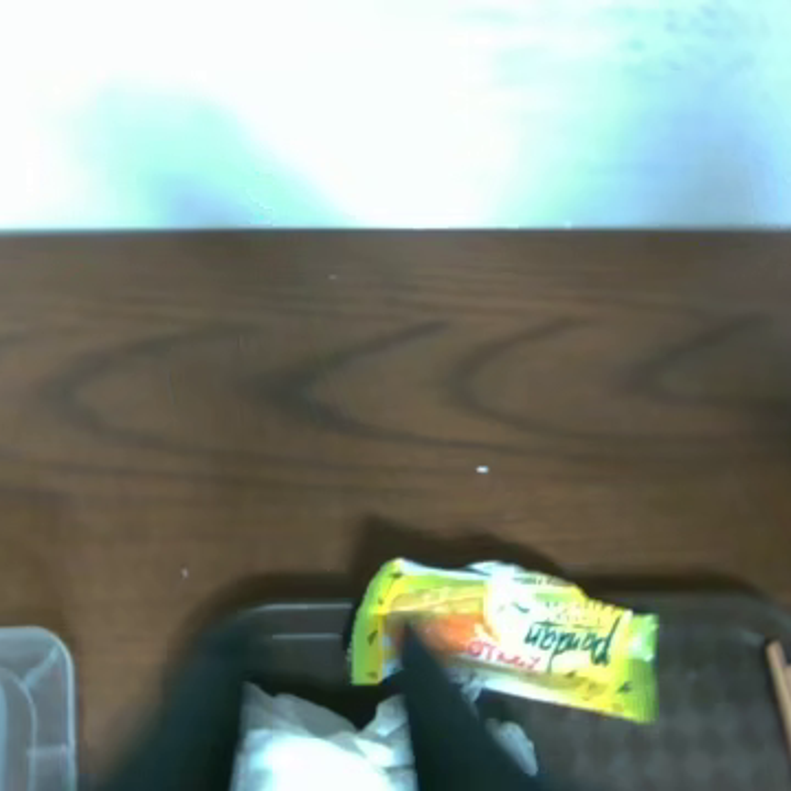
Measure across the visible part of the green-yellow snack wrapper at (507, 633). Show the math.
True span ≈ 13.3 cm
Edges: (357, 614), (653, 653)
Span in pixels = √((653 − 357)² + (653 − 614)²) = 299 px
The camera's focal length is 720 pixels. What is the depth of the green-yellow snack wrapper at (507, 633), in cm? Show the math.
Depth = focal length × true span / span in pixels = 720 × 13.3 / 299 = 32.0 cm
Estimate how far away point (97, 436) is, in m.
0.344
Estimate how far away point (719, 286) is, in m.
0.428
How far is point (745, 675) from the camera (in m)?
0.324
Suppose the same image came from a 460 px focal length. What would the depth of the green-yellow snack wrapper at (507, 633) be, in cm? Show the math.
Depth = focal length × true span / span in pixels = 460 × 13.3 / 299 = 20.5 cm
